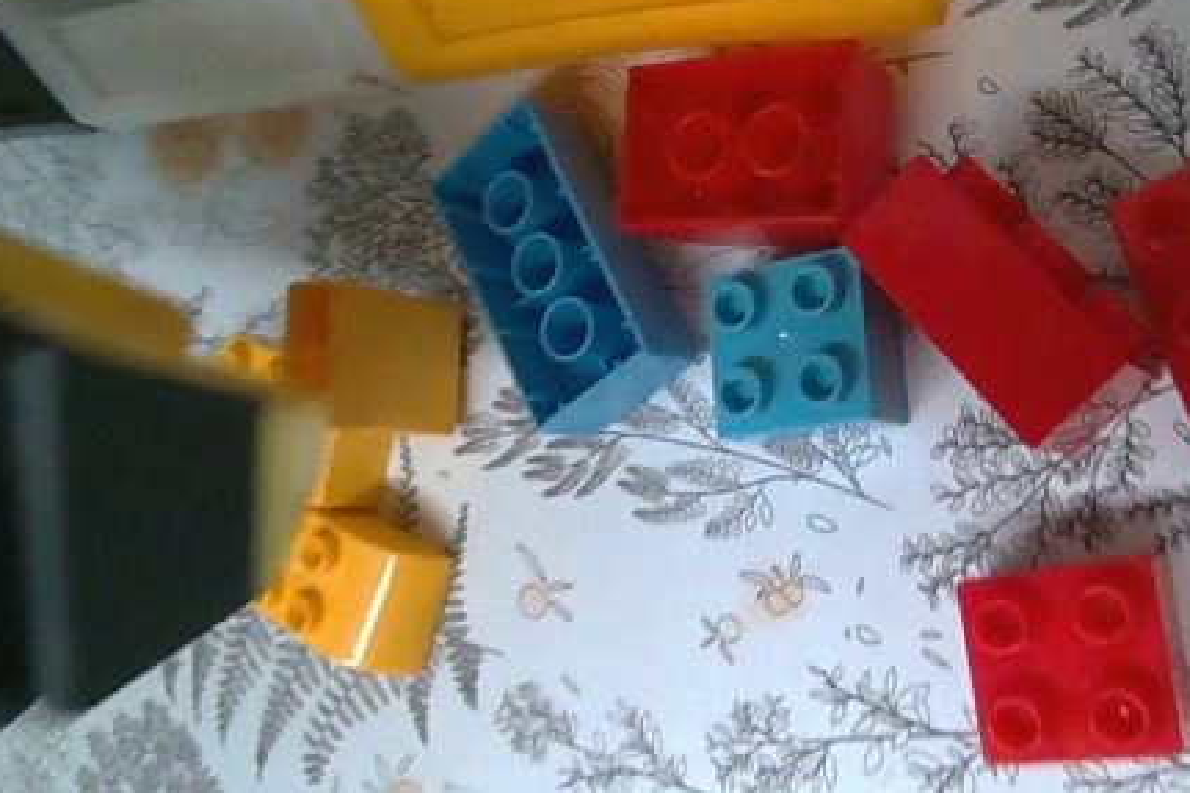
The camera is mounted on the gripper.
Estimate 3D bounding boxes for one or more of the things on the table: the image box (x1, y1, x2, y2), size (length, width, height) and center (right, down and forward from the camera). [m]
- blue toy brick: [436, 102, 699, 434], [0.067, 0.036, 0.024], [-0.005, -0.026, 0.236] m

